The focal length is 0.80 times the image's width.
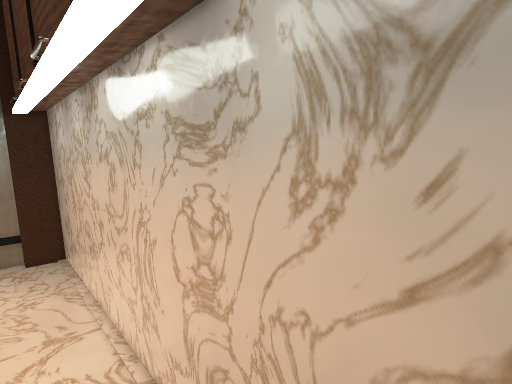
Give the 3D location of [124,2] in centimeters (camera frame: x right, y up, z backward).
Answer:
(-20.3, 29.2, -63.6)

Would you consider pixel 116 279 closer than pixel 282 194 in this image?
No

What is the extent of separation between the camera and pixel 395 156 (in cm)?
43.7

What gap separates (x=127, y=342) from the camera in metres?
1.610

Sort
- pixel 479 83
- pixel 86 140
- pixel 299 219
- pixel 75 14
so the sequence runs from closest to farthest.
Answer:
pixel 479 83, pixel 299 219, pixel 75 14, pixel 86 140

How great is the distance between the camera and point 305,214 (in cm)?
57.7

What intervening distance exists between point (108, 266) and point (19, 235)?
4.765ft

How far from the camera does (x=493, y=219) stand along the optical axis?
0.359 metres

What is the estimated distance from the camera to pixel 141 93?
1.096 metres

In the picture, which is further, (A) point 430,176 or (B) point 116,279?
(B) point 116,279

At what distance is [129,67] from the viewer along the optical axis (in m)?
1.153

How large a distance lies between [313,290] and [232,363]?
35.3 centimetres

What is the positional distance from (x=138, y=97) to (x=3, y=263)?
226.7 cm

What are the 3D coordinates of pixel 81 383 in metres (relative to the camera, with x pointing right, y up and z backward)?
(-0.582, -0.639, -1.378)

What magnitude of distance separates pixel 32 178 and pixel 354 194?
275.0 cm

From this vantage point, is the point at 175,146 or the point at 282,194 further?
the point at 175,146

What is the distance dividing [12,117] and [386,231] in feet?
9.240

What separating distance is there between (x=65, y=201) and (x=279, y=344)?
223.7cm

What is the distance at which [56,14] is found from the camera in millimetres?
1054

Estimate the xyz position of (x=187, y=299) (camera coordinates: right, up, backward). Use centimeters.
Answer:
(-16.7, -26.1, -100.5)

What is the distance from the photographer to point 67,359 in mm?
1539

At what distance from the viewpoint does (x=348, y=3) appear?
0.464 meters

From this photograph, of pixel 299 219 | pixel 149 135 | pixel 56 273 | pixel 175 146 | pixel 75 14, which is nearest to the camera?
pixel 299 219
